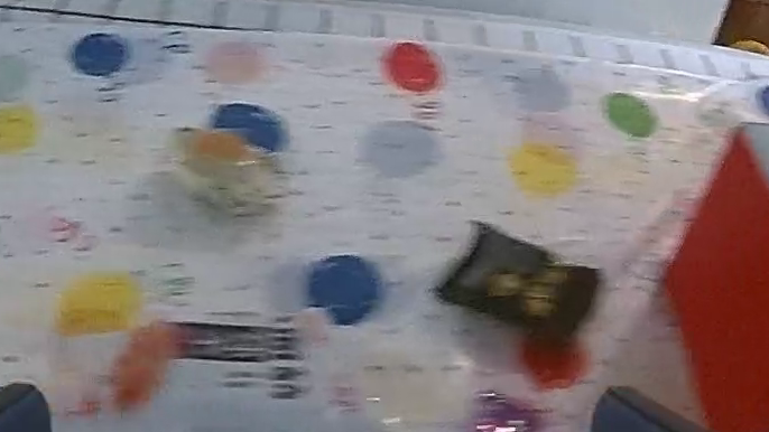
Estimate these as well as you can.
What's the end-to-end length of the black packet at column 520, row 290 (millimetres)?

73 mm

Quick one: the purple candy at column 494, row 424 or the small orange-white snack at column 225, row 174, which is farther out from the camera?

The small orange-white snack

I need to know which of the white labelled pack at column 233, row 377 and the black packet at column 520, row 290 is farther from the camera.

The black packet

